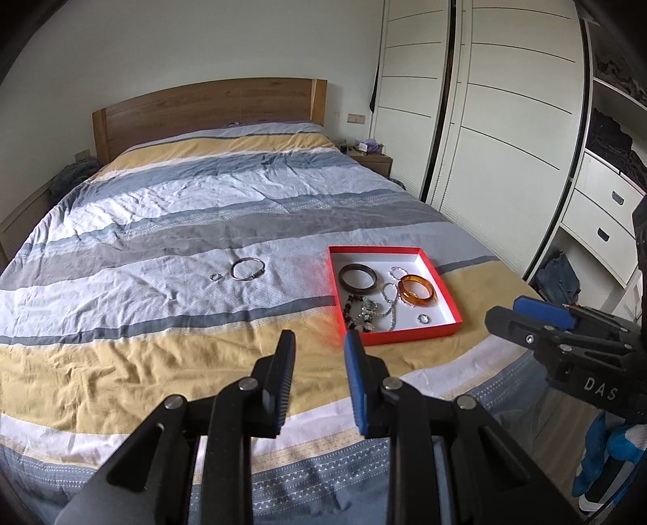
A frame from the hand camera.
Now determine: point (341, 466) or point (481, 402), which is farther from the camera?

point (481, 402)

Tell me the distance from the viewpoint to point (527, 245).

920 mm

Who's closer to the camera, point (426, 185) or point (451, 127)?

point (451, 127)

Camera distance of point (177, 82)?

1159 mm

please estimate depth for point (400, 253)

505 mm

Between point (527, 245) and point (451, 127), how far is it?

848 mm

